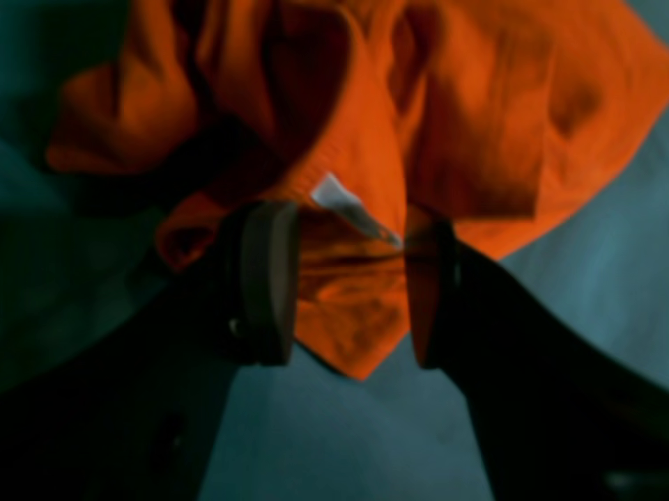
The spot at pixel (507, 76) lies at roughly 13.0 centimeters from the camera.
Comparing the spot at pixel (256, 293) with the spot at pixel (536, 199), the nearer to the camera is the spot at pixel (256, 293).
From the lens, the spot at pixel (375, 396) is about 16.9 centimeters away.
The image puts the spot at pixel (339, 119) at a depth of 10.9 centimeters.
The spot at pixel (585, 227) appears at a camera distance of 19.9 centimeters.
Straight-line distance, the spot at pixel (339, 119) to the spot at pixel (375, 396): 12.0 centimeters.
